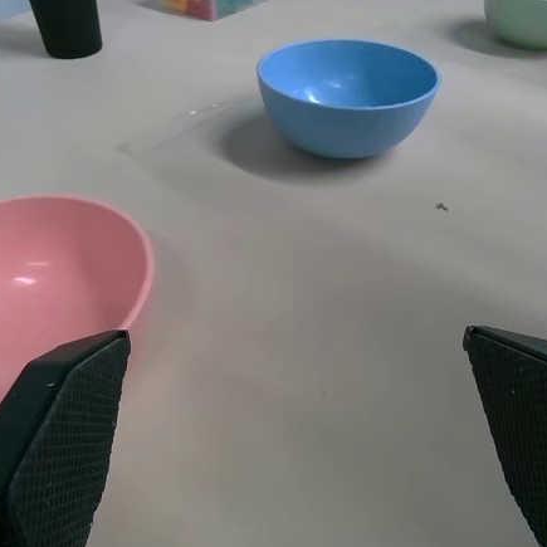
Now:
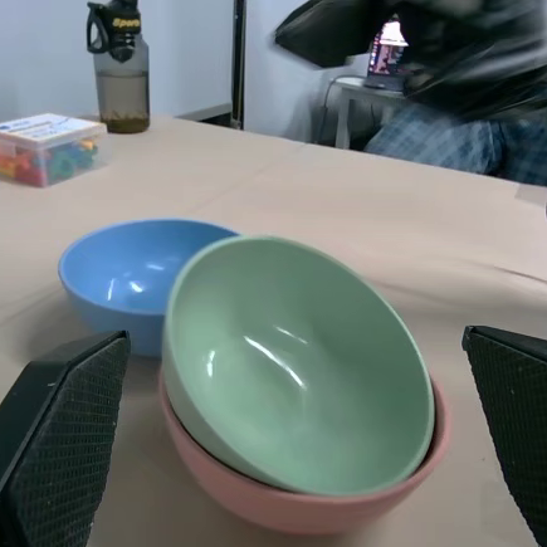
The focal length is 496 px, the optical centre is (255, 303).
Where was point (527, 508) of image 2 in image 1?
on the gripper
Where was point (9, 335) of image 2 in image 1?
[204, 137]
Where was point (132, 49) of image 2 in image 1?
out of view
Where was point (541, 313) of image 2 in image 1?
out of view
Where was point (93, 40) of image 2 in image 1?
out of view
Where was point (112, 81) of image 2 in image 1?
out of view
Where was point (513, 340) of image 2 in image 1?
on the gripper
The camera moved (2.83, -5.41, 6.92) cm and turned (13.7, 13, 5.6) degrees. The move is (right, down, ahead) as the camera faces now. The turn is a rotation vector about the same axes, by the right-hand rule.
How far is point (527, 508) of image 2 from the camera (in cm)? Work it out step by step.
In image 1: it moves with the camera, so can't triangulate
Depth by eye ≈ 7.9 cm
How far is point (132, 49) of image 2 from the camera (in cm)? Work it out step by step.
In image 1: out of view, so can't triangulate
Depth by eye ≈ 78.4 cm
